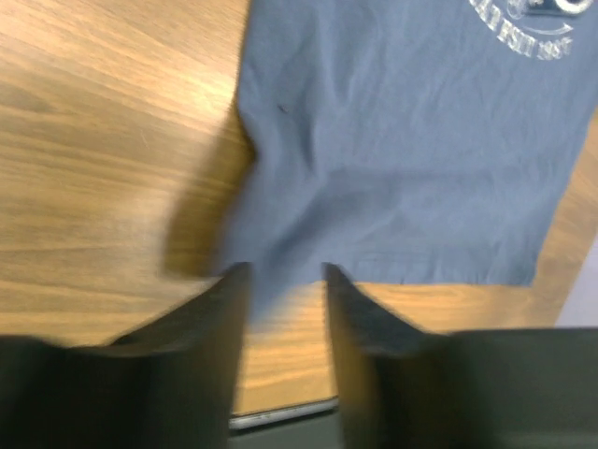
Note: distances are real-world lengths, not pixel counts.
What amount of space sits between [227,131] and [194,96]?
0.03 metres

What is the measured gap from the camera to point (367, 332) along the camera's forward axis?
0.08 meters

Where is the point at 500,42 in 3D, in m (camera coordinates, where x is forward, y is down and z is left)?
(0.318, -0.165, -0.175)

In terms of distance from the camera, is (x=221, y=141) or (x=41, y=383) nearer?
(x=41, y=383)

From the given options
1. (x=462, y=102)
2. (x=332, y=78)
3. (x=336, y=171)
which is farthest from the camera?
(x=462, y=102)

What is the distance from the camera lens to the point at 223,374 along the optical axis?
0.10 meters

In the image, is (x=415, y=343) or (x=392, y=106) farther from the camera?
(x=392, y=106)

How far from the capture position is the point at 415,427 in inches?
1.81

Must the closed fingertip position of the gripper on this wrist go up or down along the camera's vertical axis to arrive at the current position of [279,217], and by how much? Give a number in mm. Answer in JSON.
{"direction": "up", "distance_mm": 24}

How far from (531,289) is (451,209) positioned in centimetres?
31.0

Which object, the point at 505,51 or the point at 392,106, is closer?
the point at 392,106

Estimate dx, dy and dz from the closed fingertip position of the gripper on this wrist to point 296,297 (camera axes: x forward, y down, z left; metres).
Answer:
(0.123, 0.034, -0.002)

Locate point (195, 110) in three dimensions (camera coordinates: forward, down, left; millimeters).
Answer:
(188, -61, 55)

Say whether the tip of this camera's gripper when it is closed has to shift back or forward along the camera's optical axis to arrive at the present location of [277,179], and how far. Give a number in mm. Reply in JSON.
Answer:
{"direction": "forward", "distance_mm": 81}

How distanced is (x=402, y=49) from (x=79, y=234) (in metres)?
0.23

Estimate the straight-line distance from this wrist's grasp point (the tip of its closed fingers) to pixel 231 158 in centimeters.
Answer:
8.8

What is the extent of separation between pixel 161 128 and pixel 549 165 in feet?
1.54

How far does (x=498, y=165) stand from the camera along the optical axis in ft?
1.25

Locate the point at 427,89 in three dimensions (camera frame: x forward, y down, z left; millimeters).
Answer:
(283, -109, -98)

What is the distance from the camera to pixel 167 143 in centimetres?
18.5

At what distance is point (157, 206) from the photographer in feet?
0.63

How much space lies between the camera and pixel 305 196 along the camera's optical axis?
247mm

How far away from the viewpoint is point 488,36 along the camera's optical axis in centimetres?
30.6

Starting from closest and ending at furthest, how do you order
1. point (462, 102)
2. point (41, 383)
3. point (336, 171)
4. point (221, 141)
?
point (41, 383) → point (221, 141) → point (336, 171) → point (462, 102)

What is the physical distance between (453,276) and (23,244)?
1.244 ft

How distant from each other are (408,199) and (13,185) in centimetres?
26.7

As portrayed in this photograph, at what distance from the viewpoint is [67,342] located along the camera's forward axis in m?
0.19
